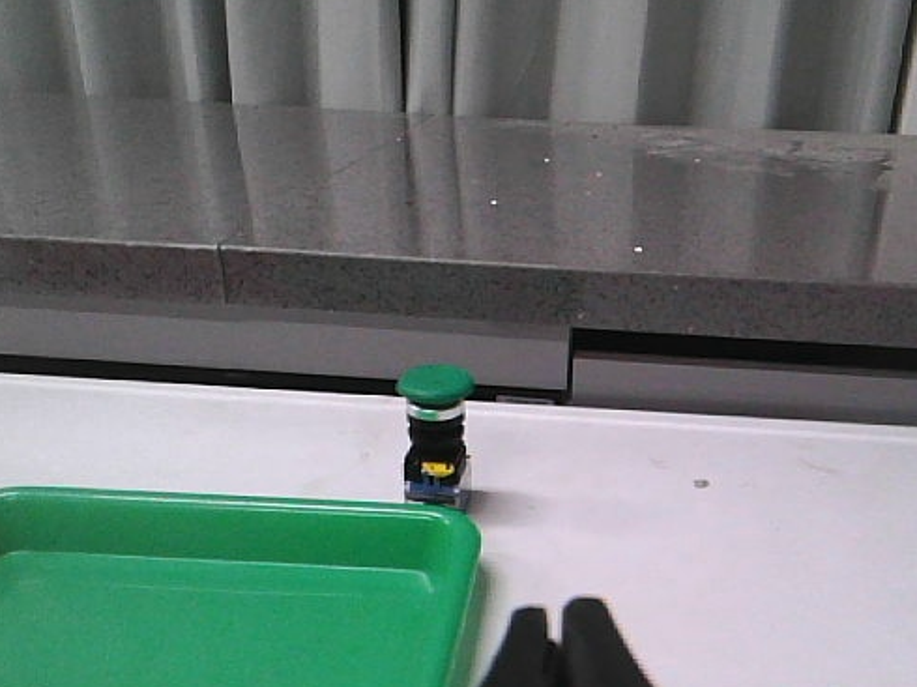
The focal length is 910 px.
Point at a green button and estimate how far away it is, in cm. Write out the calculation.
Position in the image: (431, 386)
Opposite edges: (397, 385), (474, 385)
Size in the image = 474 − 397 = 77 px
Physical size ≈ 3.8 cm
Distance = focal length × physical size ÷ size in the image = 910 × 3.8 ÷ 77 = 44.9 cm
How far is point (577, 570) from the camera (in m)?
0.454
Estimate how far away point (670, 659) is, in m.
0.397
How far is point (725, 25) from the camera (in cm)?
109.0
